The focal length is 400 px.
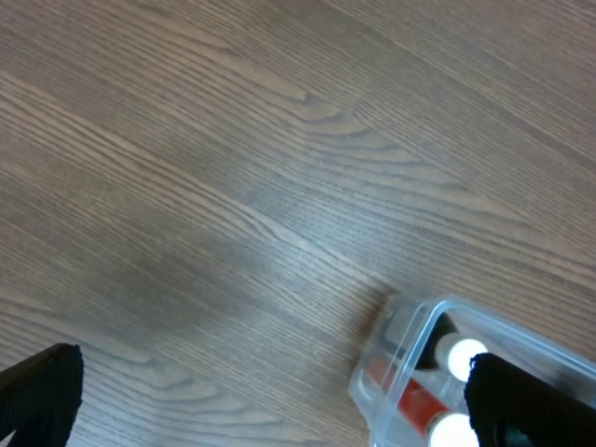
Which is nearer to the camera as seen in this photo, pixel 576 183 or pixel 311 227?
pixel 311 227

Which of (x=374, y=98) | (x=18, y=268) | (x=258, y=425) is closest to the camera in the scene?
(x=18, y=268)

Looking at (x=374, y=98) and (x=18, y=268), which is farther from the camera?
(x=374, y=98)

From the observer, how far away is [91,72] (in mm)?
348

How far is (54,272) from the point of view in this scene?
33.8cm

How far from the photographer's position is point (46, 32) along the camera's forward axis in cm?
34.2

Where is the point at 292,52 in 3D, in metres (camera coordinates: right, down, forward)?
(-0.006, -0.162, 0.384)

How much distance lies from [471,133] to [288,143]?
0.187 meters

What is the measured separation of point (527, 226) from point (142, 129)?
0.391 metres

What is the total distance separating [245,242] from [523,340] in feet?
0.986

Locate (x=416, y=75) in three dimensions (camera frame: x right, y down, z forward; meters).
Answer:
(0.117, -0.147, 0.407)

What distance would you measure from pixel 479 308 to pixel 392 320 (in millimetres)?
96

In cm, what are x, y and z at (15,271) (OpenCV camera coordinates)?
(-24.5, 4.1, 33.2)

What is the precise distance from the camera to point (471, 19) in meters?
0.420

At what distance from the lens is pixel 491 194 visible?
419mm

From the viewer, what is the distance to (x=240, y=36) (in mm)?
375

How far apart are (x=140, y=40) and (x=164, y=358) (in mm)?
289

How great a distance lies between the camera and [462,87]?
0.416 metres

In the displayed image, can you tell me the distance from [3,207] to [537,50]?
1.773 feet

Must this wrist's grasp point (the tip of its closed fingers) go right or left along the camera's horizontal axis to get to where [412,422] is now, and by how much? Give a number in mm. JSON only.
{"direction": "right", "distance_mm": 88}

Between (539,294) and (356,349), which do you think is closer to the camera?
(356,349)

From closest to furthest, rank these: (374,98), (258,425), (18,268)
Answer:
(18,268) → (258,425) → (374,98)

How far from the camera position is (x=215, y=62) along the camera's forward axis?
369mm

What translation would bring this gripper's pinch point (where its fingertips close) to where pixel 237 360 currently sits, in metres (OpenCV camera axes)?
(-0.049, 0.092, 0.272)

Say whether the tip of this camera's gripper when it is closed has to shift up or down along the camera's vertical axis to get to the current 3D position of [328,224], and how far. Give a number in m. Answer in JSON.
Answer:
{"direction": "up", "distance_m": 0.033}

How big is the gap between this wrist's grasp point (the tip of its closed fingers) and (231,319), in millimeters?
282

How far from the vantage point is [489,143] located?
42.0cm
